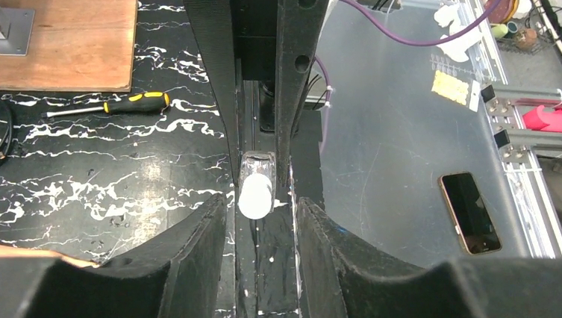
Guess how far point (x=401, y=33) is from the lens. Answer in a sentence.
The camera is separated from point (x=401, y=33) by 74.8 centimeters.
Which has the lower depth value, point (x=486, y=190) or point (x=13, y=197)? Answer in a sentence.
Of point (x=13, y=197) and point (x=486, y=190), the one nearer the lens is point (x=13, y=197).
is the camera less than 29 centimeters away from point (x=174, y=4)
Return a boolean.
False
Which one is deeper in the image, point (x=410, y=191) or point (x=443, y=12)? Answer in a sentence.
Measured from the camera, the farther of point (x=443, y=12) and point (x=410, y=191) is point (x=443, y=12).
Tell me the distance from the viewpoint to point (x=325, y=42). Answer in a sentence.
By my estimate, point (x=325, y=42) is 69.2 centimeters from the camera.
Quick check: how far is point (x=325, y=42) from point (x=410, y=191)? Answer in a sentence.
The straight-line distance between point (x=325, y=42) and point (x=410, y=191) is 35.2 centimeters.
